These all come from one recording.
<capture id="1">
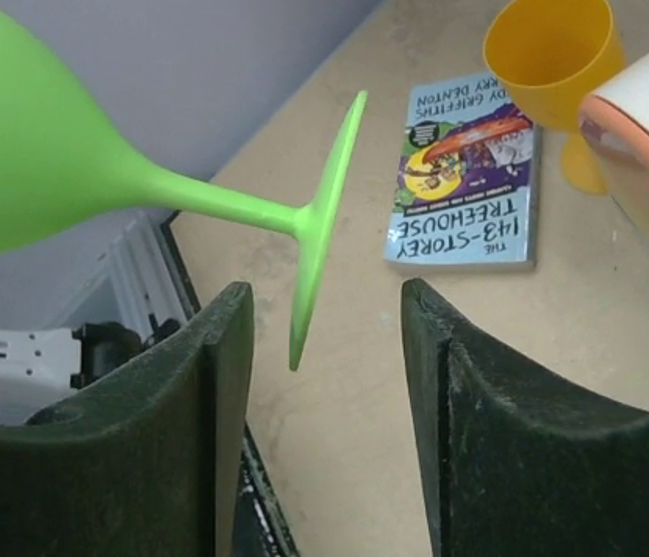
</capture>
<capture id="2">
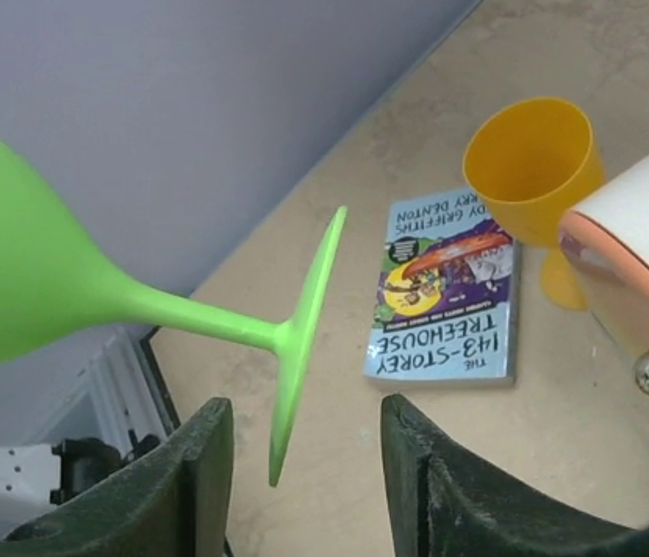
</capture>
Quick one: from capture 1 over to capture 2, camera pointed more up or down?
Up
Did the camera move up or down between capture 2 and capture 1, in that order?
Down
